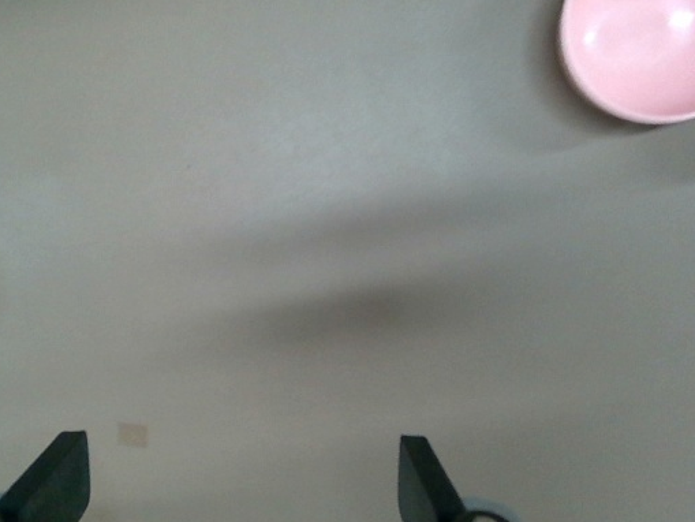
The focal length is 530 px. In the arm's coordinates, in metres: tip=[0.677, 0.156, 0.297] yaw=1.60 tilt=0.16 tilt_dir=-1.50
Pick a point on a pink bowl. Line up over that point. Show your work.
Pink bowl: pixel (639, 11)
Spot straight below the gripper: (322, 280)
Offset right in the picture ≈ 0.231 m
Offset up in the picture ≈ 0.205 m
Picture right, in the arm's axes = (cos(yaw), sin(yaw)) = (cos(1.60), sin(1.60)) = (-0.029, 1.000)
Picture up, in the arm's axes = (-sin(yaw), cos(yaw)) = (-1.000, -0.029)
Move = offset right × picture right + offset up × picture up = 0.231 × (-0.029, 1.000) + 0.205 × (-1.000, -0.029) = (-0.212, 0.225) m
Target = tip + move = (0.677, 0.156) + (-0.212, 0.225) = (0.465, 0.381) m
Length of the move = √((-0.212)² + 0.225²) = 0.309 m
Lined up to begin with (within 0.02 m)? 0.309 ≥ 0.02, so no
